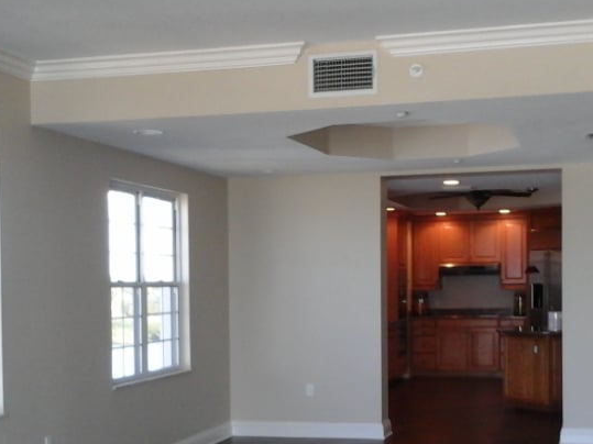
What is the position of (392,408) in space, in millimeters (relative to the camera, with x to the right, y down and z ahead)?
(1038, 2021, 9261)

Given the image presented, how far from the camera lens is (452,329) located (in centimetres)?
1210

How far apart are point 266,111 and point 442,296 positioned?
8.43 metres

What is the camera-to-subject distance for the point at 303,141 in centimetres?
608

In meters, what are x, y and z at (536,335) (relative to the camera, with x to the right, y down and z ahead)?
(2.40, 1.14, 8.60)

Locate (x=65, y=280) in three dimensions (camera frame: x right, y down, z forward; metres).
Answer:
(-1.44, 0.37, 5.38)

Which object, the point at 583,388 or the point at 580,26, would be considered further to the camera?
the point at 583,388

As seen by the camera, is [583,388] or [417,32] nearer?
[417,32]

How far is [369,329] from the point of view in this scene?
24.7 ft

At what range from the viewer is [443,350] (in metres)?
12.1

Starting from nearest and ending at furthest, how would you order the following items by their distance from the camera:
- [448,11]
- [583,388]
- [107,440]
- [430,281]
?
[448,11]
[107,440]
[583,388]
[430,281]

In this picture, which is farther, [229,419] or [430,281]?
[430,281]

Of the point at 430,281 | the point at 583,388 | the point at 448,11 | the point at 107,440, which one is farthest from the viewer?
the point at 430,281

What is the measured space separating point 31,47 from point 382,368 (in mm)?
4136

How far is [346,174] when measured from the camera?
7.67m

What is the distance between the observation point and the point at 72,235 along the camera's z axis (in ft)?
18.0

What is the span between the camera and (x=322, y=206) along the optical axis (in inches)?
304

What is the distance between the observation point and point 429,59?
464cm

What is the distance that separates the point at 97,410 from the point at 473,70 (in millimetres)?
3211

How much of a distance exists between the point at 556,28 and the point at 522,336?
491cm

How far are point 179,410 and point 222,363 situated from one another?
3.04ft

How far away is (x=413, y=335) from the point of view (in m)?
12.2

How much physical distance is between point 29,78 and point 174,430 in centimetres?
301
